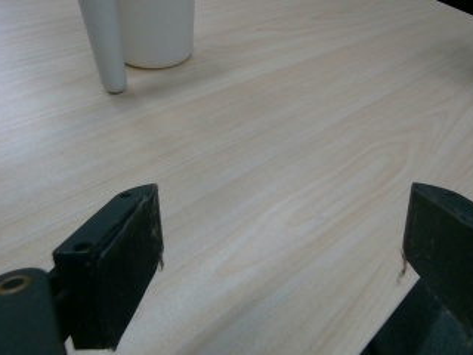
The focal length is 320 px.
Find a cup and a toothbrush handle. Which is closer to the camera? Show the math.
Cup: pixel (155, 34), depth ≈ 23.8 cm
Toothbrush handle: pixel (104, 45), depth ≈ 20.1 cm
Depths: 20.1 < 23.8
Answer: toothbrush handle
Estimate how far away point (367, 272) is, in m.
0.163
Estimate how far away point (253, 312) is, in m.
0.140
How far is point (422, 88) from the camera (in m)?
0.319
